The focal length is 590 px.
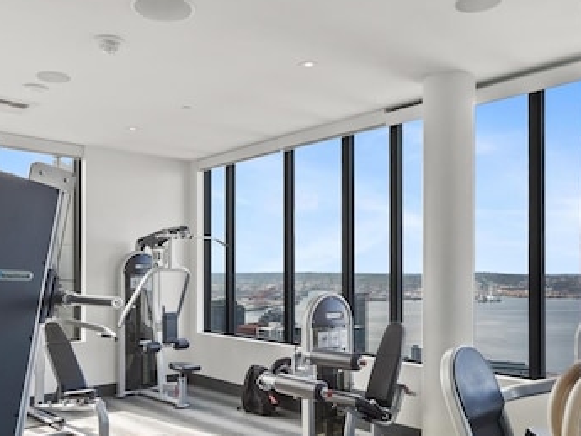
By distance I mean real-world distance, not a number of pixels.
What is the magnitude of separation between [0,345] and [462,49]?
3.15m

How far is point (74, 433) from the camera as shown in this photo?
189 inches

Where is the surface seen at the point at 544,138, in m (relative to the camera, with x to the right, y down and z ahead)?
(1.87, -0.58, 4.49)

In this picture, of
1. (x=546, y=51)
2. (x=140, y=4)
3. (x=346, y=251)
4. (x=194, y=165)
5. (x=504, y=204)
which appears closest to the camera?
(x=140, y=4)

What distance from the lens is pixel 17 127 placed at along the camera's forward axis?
5717 mm

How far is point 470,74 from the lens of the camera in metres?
4.29

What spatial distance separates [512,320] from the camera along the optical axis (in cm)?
457

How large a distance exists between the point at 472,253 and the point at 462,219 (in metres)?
0.25

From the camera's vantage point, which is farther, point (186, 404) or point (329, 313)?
point (186, 404)

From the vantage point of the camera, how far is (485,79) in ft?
14.8

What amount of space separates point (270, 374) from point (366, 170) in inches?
83.6

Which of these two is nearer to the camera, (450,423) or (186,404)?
(450,423)

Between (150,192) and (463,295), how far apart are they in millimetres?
4210

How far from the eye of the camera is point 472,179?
168 inches

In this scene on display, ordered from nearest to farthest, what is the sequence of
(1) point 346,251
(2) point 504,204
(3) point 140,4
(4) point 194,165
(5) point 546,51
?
(3) point 140,4
(5) point 546,51
(2) point 504,204
(1) point 346,251
(4) point 194,165

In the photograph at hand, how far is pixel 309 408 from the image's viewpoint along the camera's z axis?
4.61 metres

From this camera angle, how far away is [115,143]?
6.52 metres

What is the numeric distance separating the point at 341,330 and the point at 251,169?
264 cm

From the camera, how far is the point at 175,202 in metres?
7.39

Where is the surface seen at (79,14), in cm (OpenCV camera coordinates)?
(-114, -110, 320)

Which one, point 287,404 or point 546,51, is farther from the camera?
point 287,404

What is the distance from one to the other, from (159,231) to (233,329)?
4.80ft

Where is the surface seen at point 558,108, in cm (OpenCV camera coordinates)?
(195, -79, 446)
